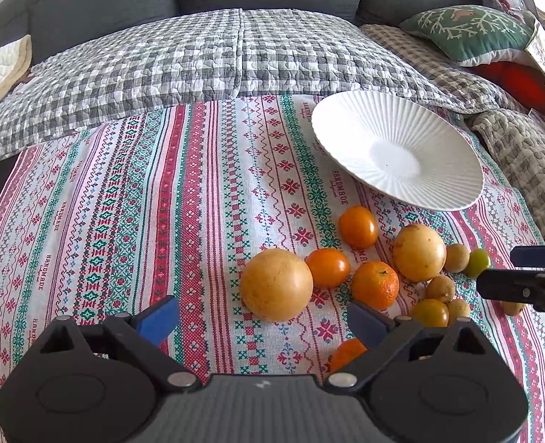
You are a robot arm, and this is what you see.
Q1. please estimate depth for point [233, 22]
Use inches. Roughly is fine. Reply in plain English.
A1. The depth of point [233, 22] is 20 in.

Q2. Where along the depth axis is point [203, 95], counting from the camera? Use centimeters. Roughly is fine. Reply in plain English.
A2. Point [203, 95] has a depth from the camera of 35 cm.

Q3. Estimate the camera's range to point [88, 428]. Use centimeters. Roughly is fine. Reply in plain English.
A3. The camera sees point [88, 428] at a depth of 3 cm.

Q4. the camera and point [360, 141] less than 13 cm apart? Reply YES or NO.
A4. NO

